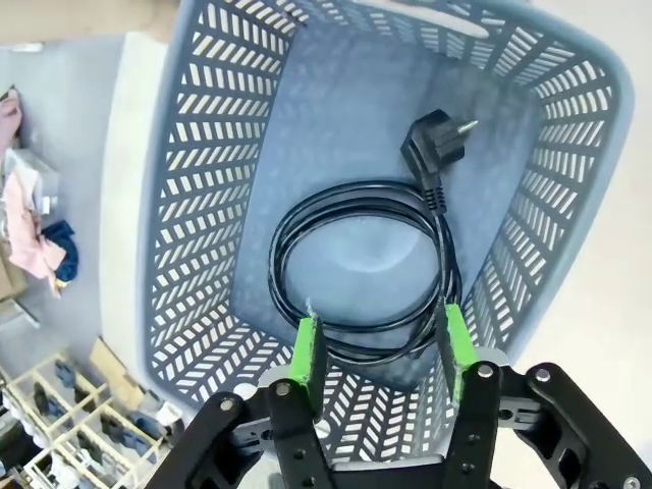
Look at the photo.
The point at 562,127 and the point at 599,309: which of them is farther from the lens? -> The point at 599,309
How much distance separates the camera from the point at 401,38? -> 22.9 centimeters
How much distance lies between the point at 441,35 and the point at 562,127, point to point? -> 9.1 centimeters
